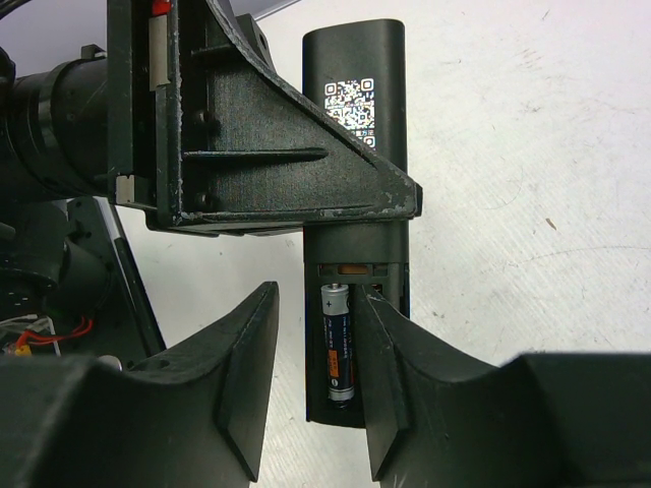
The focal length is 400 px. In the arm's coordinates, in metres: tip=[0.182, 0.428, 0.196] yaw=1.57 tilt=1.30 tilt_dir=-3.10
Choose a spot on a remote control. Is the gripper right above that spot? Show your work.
Remote control: pixel (389, 112)
Spot straight below the gripper: (315, 293)
Offset right in the image ≈ 0.030 m
Offset up in the image ≈ 0.059 m
Image right, in the arm's axes = (cos(yaw), sin(yaw)) = (cos(1.57), sin(1.57)) = (0.001, 1.000)
Image up, in the arm's axes = (-sin(yaw), cos(yaw)) = (-1.000, 0.001)
Move = offset right × image right + offset up × image up = 0.030 × (0.001, 1.000) + 0.059 × (-1.000, 0.001) = (-0.059, 0.030) m
Target = tip + move = (0.182, 0.428) + (-0.059, 0.030) = (0.123, 0.458) m
Distance to move = √((-0.059)² + 0.030²) = 0.066 m
Lined up (within 0.02 m)? 0.066 ≥ 0.02, so no
